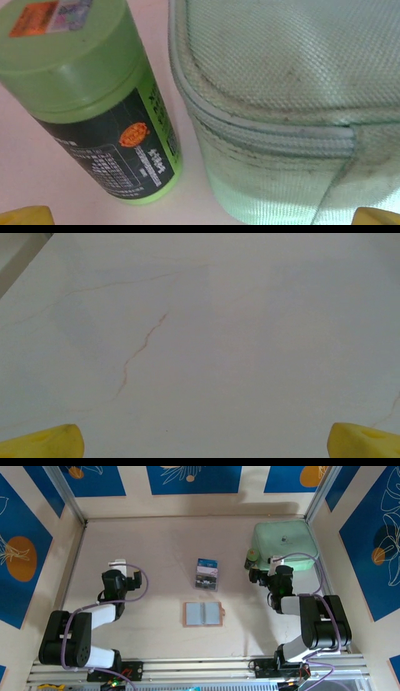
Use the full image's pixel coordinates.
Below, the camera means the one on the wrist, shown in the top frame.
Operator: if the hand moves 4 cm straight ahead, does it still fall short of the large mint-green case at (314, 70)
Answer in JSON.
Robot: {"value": false}
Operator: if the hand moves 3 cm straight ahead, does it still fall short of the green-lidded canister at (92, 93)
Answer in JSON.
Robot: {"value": false}
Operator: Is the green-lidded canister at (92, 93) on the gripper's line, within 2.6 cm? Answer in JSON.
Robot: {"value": false}
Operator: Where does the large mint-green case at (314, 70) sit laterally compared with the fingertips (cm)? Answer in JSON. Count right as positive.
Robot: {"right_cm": 3.3}
